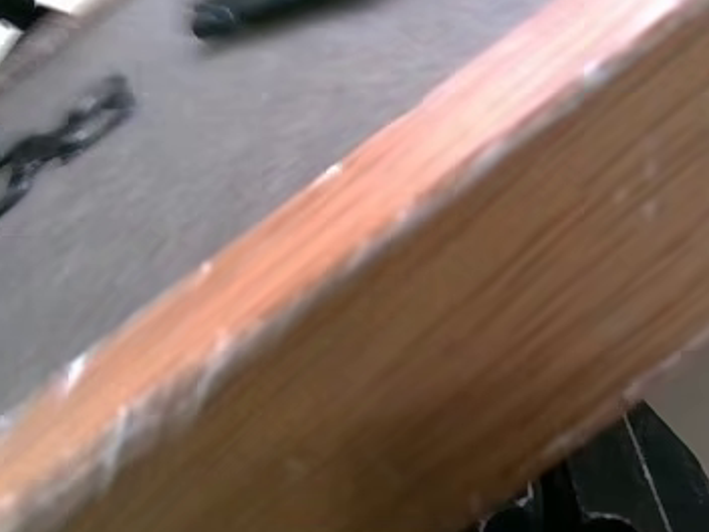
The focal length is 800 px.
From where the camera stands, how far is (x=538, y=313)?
6.8 cm

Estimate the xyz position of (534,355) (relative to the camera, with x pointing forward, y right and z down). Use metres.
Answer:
(0.069, 0.016, 0.008)

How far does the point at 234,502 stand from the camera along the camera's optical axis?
69mm

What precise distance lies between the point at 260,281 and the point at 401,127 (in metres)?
0.019

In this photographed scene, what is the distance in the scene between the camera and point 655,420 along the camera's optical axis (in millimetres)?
73

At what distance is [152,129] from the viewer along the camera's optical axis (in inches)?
5.56

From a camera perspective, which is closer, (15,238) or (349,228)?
(349,228)

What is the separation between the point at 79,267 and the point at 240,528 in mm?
60

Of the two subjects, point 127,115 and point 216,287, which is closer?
point 216,287

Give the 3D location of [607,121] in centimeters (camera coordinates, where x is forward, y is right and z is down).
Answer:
(6.2, 2.0, -1.2)

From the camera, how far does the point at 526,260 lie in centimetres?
6.6

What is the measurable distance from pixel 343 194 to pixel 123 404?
2.5 centimetres

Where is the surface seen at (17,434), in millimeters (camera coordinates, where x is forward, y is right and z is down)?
(73, -30, 15)

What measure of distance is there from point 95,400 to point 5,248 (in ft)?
0.266

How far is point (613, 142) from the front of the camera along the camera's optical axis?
6.3cm

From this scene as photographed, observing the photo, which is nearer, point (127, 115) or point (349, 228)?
point (349, 228)

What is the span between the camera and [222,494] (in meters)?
0.068

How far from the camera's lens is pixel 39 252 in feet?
0.428

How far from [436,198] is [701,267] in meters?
0.027

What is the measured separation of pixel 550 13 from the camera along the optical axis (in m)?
0.072
